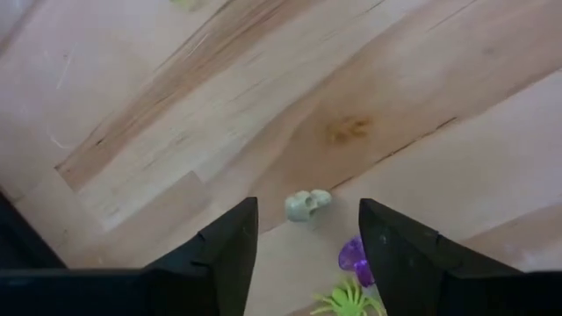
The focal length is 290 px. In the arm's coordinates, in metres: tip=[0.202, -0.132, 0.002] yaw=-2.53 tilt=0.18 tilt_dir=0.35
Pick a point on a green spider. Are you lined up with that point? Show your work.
Green spider: pixel (348, 302)
Where the gripper would land: (312, 195)
Gap right in the picture ~ 0.019 m
Gap up in the picture ~ -0.053 m
Picture right, in the arm's axes = (cos(yaw), sin(yaw)) = (cos(-2.53), sin(-2.53)) = (-0.819, -0.574)
Picture up, in the arm's axes = (-sin(yaw), cos(yaw)) = (0.574, -0.819)
Move = gap right * picture right + gap up * picture up = 0.019 * (-0.819, -0.574) + (-0.053) * (0.574, -0.819) = (-0.046, 0.033) m
Target = tip + move = (0.202, -0.132) + (-0.046, 0.033) = (0.156, -0.099) m
Distance to move = sqrt((-0.046)**2 + 0.033**2) = 0.057 m
Lined up (within 0.02 m)? 0.057 >= 0.02, so no
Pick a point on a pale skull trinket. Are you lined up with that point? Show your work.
Pale skull trinket: pixel (307, 204)
Where the gripper would land: (312, 195)
Gap right in the picture ~ -0.001 m
Gap up in the picture ~ -0.004 m
Picture right, in the arm's axes = (cos(yaw), sin(yaw)) = (cos(-2.53), sin(-2.53)) = (-0.819, -0.574)
Picture up, in the arm's axes = (-sin(yaw), cos(yaw)) = (0.574, -0.819)
Move = gap right * picture right + gap up * picture up = -0.001 * (-0.819, -0.574) + (-0.004) * (0.574, -0.819) = (-0.001, 0.004) m
Target = tip + move = (0.202, -0.132) + (-0.001, 0.004) = (0.201, -0.128) m
Distance to move = sqrt((-0.001)**2 + 0.004**2) = 0.004 m
Lined up (within 0.02 m)? 0.004 < 0.02, so yes
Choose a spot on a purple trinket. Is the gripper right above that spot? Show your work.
Purple trinket: pixel (354, 256)
Where the gripper would land: (312, 195)
Gap right in the picture ~ 0.020 m
Gap up in the picture ~ -0.027 m
Picture right, in the arm's axes = (cos(yaw), sin(yaw)) = (cos(-2.53), sin(-2.53)) = (-0.819, -0.574)
Picture up, in the arm's axes = (-sin(yaw), cos(yaw)) = (0.574, -0.819)
Move = gap right * picture right + gap up * picture up = 0.020 * (-0.819, -0.574) + (-0.027) * (0.574, -0.819) = (-0.032, 0.011) m
Target = tip + move = (0.202, -0.132) + (-0.032, 0.011) = (0.170, -0.121) m
Distance to move = sqrt((-0.032)**2 + 0.011**2) = 0.034 m
Lined up (within 0.02 m)? 0.034 >= 0.02, so no
